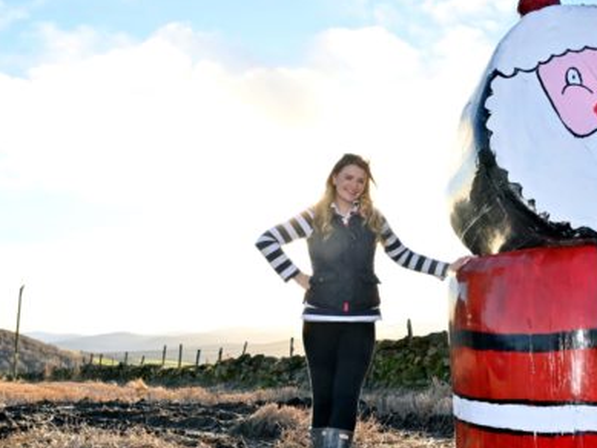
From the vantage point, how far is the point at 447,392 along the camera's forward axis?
374 inches

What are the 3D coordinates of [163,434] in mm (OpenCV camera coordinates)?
(-1144, 1795, 6710)

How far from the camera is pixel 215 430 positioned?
730cm

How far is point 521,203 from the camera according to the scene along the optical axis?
336cm

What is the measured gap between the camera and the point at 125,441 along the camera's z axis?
6.00m

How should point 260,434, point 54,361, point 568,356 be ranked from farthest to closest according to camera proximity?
1. point 54,361
2. point 260,434
3. point 568,356

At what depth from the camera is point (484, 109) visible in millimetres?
3537

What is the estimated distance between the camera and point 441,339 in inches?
566

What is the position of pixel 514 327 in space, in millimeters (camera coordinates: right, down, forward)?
(939, 450, 3343)

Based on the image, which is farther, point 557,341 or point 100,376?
point 100,376

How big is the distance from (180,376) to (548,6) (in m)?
20.0

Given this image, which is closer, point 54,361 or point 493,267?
point 493,267

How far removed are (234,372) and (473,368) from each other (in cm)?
1699

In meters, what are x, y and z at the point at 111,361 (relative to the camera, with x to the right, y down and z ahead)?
(-10.66, 7.86, 45.38)

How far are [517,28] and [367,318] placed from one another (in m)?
1.60

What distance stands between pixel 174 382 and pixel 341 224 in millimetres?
19109

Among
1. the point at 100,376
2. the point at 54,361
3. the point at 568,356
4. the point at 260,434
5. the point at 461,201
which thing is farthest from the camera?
the point at 54,361

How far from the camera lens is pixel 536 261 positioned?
3.37m

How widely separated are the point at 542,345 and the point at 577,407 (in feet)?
0.94

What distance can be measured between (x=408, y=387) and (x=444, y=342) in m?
1.45

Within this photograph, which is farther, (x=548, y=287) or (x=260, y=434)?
(x=260, y=434)

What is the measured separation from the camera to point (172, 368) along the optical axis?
24.1 meters

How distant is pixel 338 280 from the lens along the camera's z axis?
380cm
